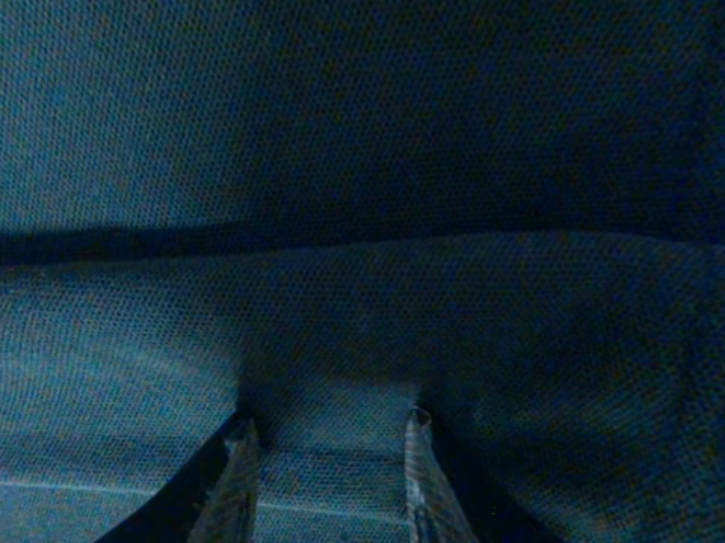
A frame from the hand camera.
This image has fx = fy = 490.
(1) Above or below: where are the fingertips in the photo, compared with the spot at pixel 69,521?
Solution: Above
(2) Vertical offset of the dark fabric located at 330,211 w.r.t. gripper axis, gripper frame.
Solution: Up: 4.4 cm
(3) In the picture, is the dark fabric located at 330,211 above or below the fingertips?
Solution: Above
